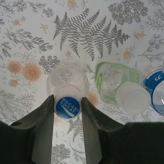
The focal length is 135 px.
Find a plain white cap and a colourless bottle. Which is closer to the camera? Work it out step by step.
Plain white cap: pixel (132, 98), depth ≈ 14.1 cm
Colourless bottle: pixel (67, 78), depth ≈ 17.0 cm
Compare the depths: 14.1 < 17.0
Closer to the camera: plain white cap
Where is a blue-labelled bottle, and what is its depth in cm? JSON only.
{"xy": [163, 90], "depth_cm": 18.1}
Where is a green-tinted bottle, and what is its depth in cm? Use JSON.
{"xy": [108, 82], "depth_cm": 18.8}
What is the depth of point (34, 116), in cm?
8.6
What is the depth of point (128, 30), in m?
0.27
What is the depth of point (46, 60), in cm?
29.9
